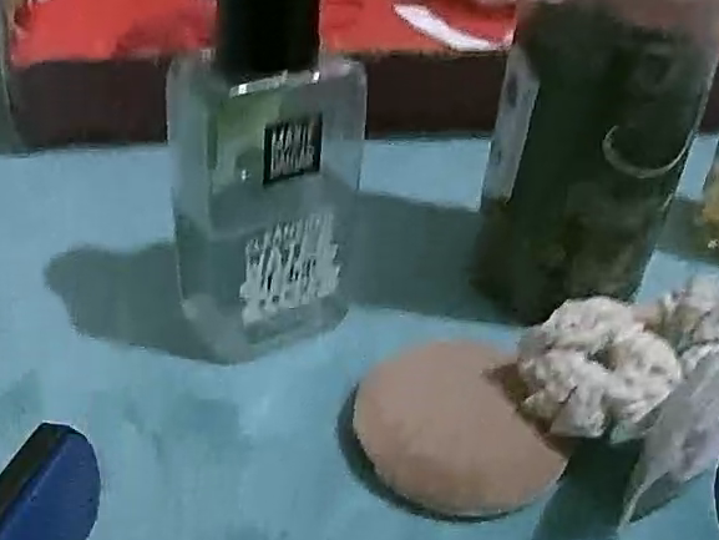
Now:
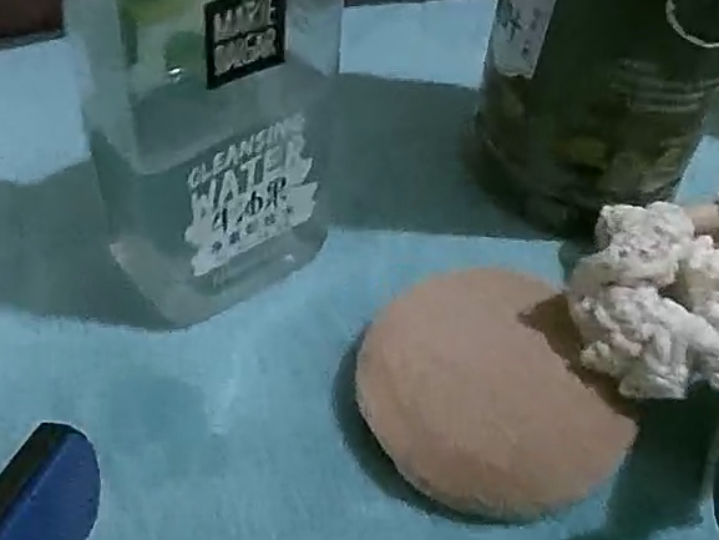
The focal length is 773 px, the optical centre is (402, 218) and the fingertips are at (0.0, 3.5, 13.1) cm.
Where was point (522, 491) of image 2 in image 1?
[469, 498]
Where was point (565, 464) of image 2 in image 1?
[505, 482]
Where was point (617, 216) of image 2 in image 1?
[569, 305]
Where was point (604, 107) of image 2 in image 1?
[565, 222]
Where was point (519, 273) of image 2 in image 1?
[494, 347]
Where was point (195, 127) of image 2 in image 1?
[252, 213]
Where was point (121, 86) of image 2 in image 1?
[204, 182]
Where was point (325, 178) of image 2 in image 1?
[348, 263]
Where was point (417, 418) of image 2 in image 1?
[397, 439]
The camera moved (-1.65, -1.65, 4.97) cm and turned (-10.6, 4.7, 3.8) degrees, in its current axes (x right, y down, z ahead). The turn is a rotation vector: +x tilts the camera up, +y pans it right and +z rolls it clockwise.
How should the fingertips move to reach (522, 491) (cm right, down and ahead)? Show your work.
Match in image 1: (469, 498)
Lens distortion: large, but it mostly cancels out here
Without the rotation = (469, 498) rotated by (10.6, -4.7, -3.8) degrees = (417, 341)
Disparity in y = 341 - 491 = -150 px
Pixels from centre = 341 - 218 = 123 px
Depth = (focal length × move down - pixels from centre × move ahead) / disparity = (773 × (-1.65) - 123 × 4.97) / (-150) = (-1275.45 - 611.31) / (-150) = -1886.76 / (-150) = 12.6 cm
Right of the camera ≈ 2.1 cm
Down from the camera ≈ 4.7 cm
From the fingertips = (right, down, depth) - fingertips = (2.1, 4.7, 12.6) - (0.0, 3.5, 13.1) = (2.1, 1.2, -0.5) cm
Between the fingers? maybe
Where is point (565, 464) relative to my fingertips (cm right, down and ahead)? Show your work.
Match in image 1: (505, 482)
Lens distortion: large, but it mostly cancels out here
Without the rotation = (505, 482) rotated by (10.6, -4.7, -3.8) degrees = (450, 324)
Disparity in y = 324 - 464 = -140 px
Pixels from centre = 324 - 218 = 106 px
Depth = (focal length × move down - pixels from centre × move ahead) / disparity = (773 × (-1.65) - 106 × 4.97) / (-140) = (-1275.45 - 526.82) / (-140) = -1802.27 / (-140) = 12.9 cm
Right of the camera ≈ 2.9 cm
Down from the camera ≈ 4.3 cm
From the fingertips = (right, down, depth) - fingertips = (2.9, 4.3, 12.9) - (0.0, 3.5, 13.1) = (2.9, 0.8, -0.2) cm
Between the fingers? maybe
